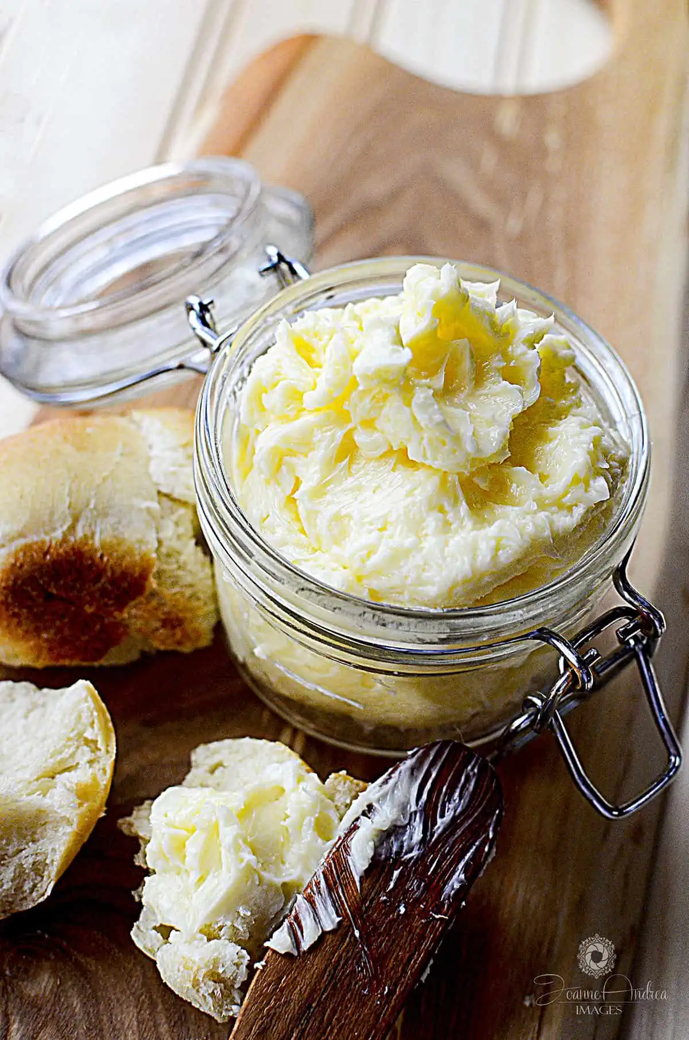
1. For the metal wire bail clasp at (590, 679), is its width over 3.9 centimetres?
No.
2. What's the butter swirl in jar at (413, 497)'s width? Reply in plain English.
The breadth of the butter swirl in jar at (413, 497) is about 8.4 centimetres.
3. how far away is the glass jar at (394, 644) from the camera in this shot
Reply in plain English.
The glass jar at (394, 644) sits 28.7 centimetres from the camera.
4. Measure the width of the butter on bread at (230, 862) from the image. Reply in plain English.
In reality, the butter on bread at (230, 862) is 3.7 centimetres wide.
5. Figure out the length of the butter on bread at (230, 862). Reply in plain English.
The span of the butter on bread at (230, 862) along its longest direction is 5.4 centimetres.
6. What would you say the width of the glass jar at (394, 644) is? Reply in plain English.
For the glass jar at (394, 644), the width is 10.0 centimetres.
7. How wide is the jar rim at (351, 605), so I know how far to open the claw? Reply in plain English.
To grasp the jar rim at (351, 605), the gripper must open about 9.0 centimetres.
